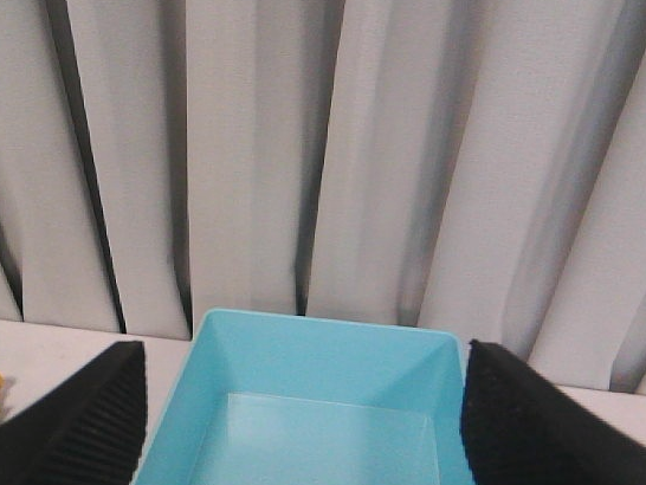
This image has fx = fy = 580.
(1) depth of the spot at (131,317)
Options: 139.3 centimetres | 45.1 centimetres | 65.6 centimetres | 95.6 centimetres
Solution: 65.6 centimetres
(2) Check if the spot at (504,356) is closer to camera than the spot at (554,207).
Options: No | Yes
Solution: Yes
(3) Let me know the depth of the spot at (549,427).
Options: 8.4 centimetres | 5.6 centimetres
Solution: 8.4 centimetres
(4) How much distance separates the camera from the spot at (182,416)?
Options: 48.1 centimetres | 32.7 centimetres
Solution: 48.1 centimetres
